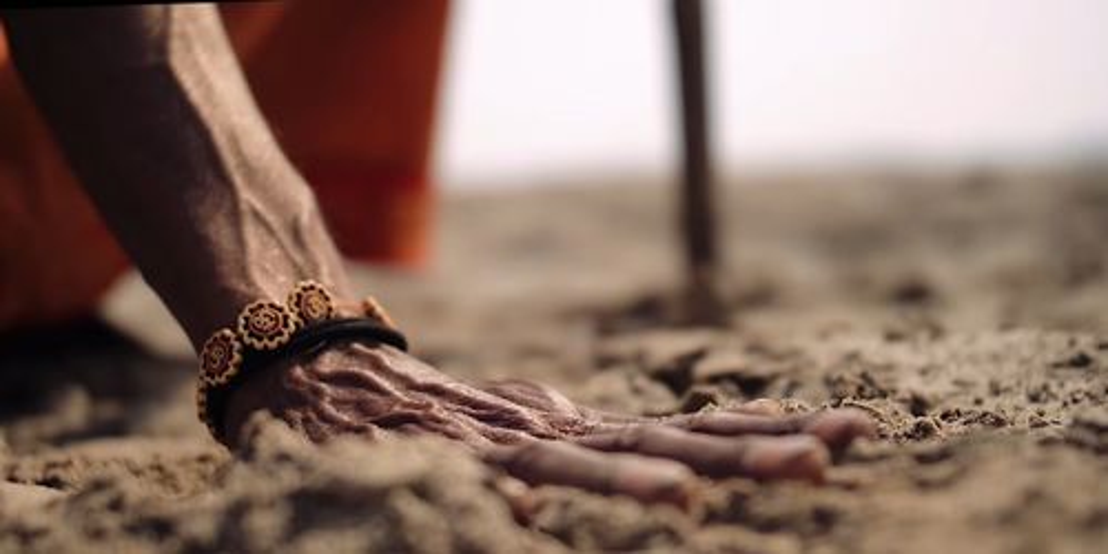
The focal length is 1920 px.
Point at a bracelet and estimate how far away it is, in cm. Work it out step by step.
Position in the image: (282, 340)
Edge pixels: (198, 380), (375, 300)
Size in pixels = sqrt((375 - 198)^2 + (380 - 300)^2) = 194 px
Physical size: about 5.6 cm
Distance = focal length * physical size / size in pixels = 1920 * 5.6 / 194 = 55.4 cm
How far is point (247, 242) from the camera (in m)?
0.574
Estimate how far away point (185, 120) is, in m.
0.592
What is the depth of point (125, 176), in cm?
58.5
